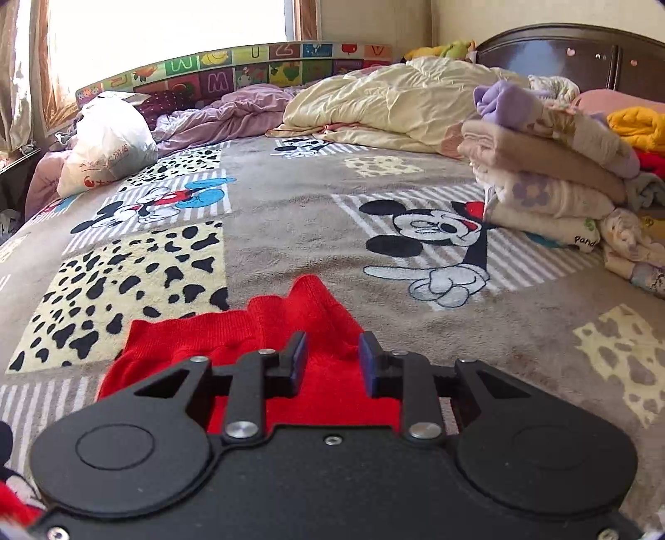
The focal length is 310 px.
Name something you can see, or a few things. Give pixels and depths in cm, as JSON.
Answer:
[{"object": "grey cartoon-print blanket", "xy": [290, 231], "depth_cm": 40.2}, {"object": "cream duvet", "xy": [386, 104], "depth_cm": 75.0}, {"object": "white plastic bag", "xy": [108, 142], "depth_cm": 68.9}]

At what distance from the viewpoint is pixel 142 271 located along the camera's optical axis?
333 mm

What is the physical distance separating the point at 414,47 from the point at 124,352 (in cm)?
192.9

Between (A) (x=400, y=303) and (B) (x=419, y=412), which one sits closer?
(B) (x=419, y=412)

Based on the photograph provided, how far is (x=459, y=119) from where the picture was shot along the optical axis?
668 mm

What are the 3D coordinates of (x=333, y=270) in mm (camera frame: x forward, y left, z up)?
(329, 1, -3)

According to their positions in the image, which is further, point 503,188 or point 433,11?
point 433,11

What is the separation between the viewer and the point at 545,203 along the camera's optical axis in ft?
1.097

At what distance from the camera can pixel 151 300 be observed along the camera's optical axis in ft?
0.948

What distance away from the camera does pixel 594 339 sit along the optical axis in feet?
0.713

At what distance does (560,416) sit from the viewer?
2.09 inches

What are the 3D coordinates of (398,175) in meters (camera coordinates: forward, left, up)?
(0.565, -0.122, 0.175)

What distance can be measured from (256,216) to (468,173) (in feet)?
1.407

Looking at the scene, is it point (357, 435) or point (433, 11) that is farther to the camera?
point (433, 11)

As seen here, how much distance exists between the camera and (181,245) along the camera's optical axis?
15.17 inches

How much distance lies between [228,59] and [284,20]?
418 mm

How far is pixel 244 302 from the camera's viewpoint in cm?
29.0

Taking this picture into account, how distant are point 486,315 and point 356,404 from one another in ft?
0.512
